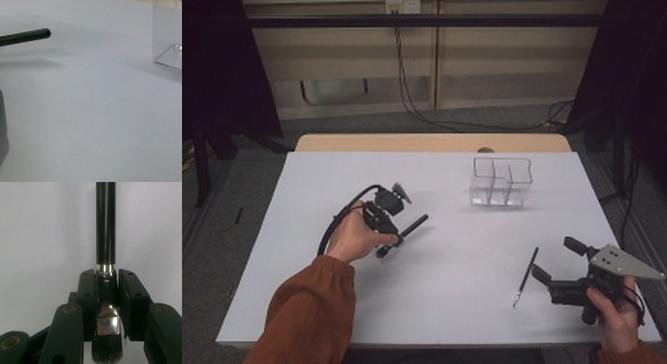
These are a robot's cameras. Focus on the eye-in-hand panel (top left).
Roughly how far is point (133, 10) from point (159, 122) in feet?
0.920

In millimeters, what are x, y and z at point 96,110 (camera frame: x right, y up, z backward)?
(5, -18, -263)

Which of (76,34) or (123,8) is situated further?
(123,8)

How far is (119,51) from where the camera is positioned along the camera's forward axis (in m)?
0.356

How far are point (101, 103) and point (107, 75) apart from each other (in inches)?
2.00

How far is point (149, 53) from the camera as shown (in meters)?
0.342

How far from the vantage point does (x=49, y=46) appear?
0.386 meters

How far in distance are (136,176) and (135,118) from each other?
0.062 metres

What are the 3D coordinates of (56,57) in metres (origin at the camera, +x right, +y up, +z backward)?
(-0.043, 0.043, -0.358)

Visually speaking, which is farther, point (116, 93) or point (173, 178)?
point (116, 93)

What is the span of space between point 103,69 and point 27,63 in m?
0.098

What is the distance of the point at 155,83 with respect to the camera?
0.288m

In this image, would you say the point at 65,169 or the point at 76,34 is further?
the point at 76,34

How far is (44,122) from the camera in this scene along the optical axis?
0.258m

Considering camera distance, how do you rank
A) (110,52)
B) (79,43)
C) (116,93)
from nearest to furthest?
(116,93), (110,52), (79,43)

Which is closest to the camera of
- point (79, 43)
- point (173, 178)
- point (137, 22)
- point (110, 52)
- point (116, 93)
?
point (173, 178)

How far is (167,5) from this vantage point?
0.893 ft

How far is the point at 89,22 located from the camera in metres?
0.445

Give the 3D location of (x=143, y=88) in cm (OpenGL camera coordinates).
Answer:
(5.4, 0.3, -28.4)

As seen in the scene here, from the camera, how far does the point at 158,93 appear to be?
0.273m

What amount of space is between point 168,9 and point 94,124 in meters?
0.136

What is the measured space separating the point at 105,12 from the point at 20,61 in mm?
189

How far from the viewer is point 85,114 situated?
260 millimetres
